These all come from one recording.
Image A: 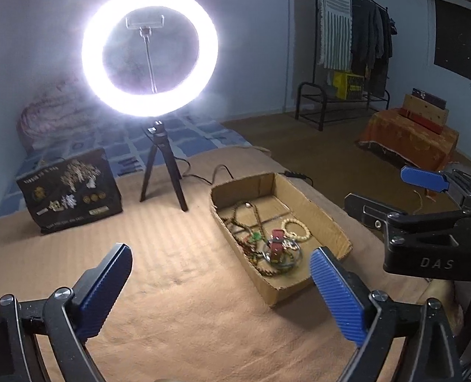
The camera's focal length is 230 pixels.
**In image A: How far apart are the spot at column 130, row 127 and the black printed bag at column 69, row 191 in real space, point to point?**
68.7 centimetres.

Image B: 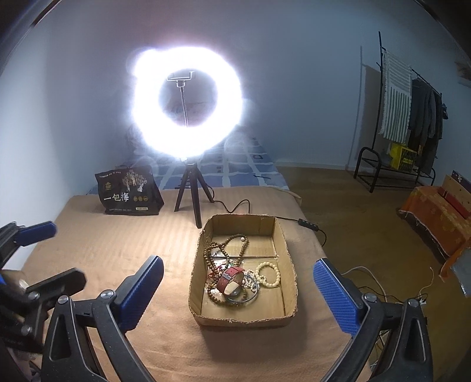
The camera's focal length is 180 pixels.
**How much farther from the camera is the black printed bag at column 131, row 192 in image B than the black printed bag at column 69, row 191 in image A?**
11.1 centimetres.

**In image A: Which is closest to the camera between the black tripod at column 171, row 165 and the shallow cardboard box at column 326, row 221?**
The shallow cardboard box.

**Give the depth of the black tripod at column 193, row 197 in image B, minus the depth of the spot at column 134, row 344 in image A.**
24.9 centimetres.

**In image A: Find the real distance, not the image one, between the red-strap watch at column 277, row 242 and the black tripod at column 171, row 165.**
28.2 centimetres.

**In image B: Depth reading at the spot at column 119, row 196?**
53.0 centimetres.

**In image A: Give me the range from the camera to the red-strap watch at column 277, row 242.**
35.3 centimetres.

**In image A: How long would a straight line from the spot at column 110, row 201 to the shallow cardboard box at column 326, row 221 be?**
46.5 centimetres.

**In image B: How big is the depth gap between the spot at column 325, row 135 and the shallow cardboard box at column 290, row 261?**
135.4 centimetres.

